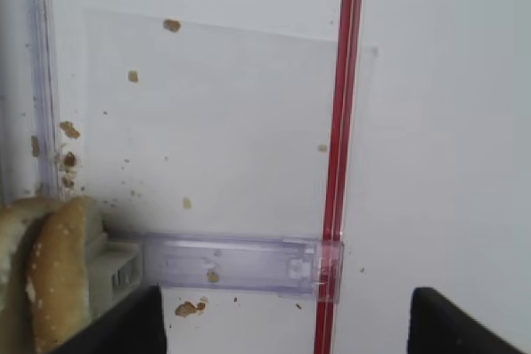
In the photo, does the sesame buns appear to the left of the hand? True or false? True.
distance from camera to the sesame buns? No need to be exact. 18 centimetres.
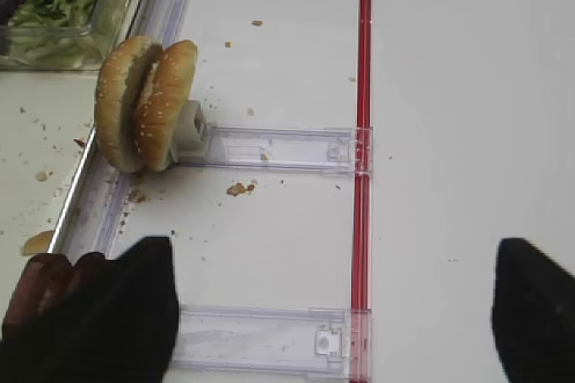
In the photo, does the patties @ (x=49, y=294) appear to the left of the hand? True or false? True.
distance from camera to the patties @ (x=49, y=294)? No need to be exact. 28 centimetres.
